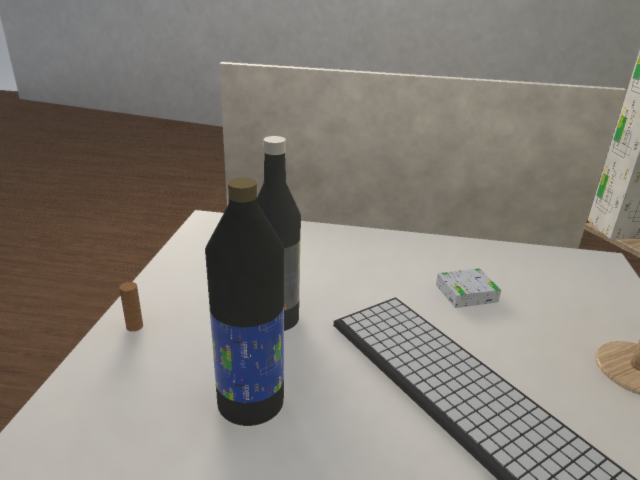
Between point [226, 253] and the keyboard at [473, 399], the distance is 15.1 inches.
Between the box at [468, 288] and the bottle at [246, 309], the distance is 18.7 inches.
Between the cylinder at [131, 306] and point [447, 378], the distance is 18.7 inches.
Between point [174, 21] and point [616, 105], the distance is 165.3 inches.
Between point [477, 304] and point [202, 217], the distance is 24.4 inches.
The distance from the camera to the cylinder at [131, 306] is 31.4 inches.
